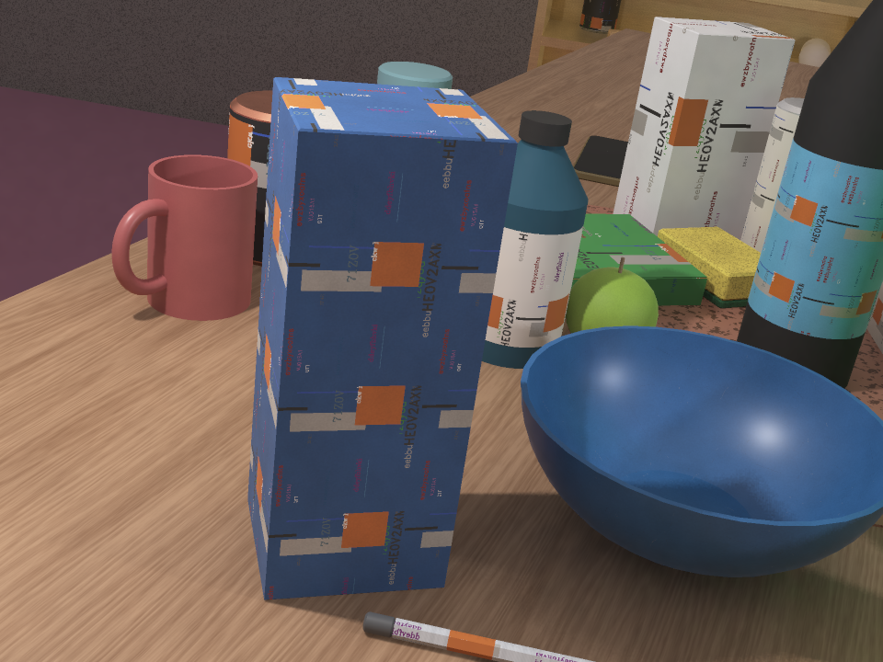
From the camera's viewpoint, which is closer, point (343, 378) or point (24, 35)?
point (343, 378)

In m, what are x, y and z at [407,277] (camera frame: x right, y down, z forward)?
(-0.013, -0.020, 0.392)

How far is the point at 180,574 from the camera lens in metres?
0.452

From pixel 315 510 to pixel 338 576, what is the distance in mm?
37

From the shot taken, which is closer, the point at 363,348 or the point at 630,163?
the point at 363,348

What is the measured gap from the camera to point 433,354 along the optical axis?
16.13 inches

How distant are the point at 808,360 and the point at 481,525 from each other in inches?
10.88

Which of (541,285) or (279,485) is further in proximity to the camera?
(541,285)

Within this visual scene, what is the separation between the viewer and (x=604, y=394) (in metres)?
0.581

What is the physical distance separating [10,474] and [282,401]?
0.176 m

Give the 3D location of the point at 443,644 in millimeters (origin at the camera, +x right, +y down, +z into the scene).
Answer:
(1, 126, 428)

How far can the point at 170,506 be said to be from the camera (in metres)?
0.493

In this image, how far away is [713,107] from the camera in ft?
2.823

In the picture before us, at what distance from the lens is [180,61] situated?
3203mm

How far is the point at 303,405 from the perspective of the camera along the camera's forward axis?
40.5 centimetres

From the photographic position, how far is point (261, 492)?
45.2cm

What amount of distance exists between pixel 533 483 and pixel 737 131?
0.456 meters
